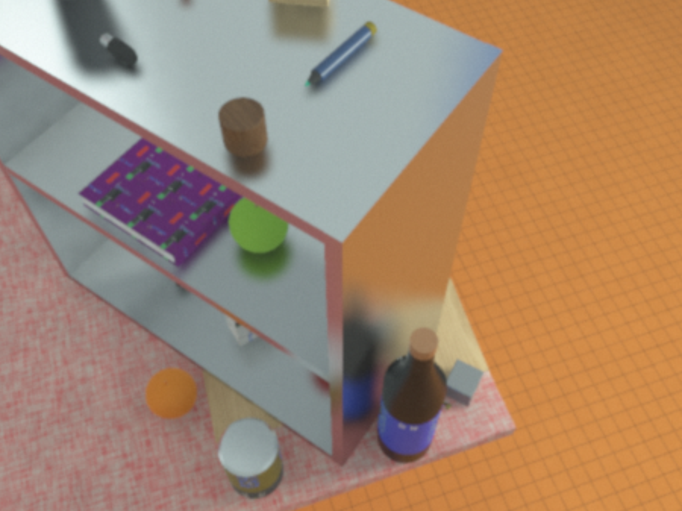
* **sensor-to-plug located at 118,49 distance (inches):** 25.0
* **viewer distance to the cylinder located at 243,126 (inches):** 22.2
* **lens-to-point at 244,398 distance (inches):** 41.4
* **closest to lens, the marker located at 341,53 or the point at 191,311:** marker located at 341,53
* **farther of the point at 137,264 and the point at 338,293:** point at 137,264
* **the point at 306,422 distance to camera (inches):** 40.3
* **depth at the point at 364,508 (inches):** 65.1
